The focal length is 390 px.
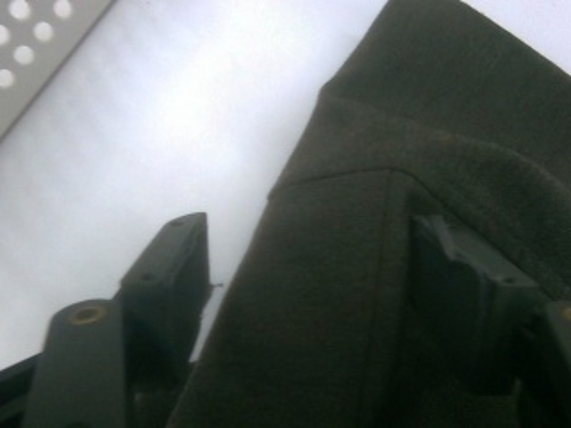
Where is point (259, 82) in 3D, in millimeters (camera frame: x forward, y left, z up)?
(197, 13, 67)

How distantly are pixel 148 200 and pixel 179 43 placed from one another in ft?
0.281

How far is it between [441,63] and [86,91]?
17.5cm

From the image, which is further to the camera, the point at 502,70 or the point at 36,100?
the point at 36,100

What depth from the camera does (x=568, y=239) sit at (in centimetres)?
12.3

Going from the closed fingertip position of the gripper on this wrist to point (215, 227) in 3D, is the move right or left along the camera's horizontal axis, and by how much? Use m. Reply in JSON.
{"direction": "left", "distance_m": 0.039}

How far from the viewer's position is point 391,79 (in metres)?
0.151

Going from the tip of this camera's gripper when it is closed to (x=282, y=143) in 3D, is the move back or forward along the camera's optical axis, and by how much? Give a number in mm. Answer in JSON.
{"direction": "forward", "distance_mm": 78}

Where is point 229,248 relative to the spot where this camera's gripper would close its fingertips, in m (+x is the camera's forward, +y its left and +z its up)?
(0.071, 0.032, -0.010)

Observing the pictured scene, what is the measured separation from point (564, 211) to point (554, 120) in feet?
0.202

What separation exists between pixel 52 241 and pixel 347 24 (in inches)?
7.31

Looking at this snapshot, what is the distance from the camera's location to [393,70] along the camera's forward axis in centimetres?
15.1

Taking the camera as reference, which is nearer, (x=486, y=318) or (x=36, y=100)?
(x=486, y=318)

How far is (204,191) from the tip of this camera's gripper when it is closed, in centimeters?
9.0

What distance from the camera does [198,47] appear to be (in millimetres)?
202

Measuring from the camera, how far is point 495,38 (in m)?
0.164

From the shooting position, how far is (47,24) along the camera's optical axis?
184 mm

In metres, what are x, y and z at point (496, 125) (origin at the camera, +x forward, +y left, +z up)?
(0.162, -0.087, 0.036)

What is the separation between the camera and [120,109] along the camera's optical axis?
20.0 cm

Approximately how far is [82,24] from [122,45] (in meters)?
0.022

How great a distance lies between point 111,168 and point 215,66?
0.245ft

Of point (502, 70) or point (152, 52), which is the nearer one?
point (502, 70)

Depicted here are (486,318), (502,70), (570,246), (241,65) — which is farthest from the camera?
(241,65)

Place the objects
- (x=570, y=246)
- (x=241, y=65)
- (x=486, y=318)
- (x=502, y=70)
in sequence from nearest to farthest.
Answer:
(x=486, y=318) < (x=570, y=246) < (x=502, y=70) < (x=241, y=65)

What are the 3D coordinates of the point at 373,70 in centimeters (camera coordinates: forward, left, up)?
(14.9, -3.4, 5.5)

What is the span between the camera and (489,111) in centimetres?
16.2

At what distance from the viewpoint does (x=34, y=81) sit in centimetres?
19.7
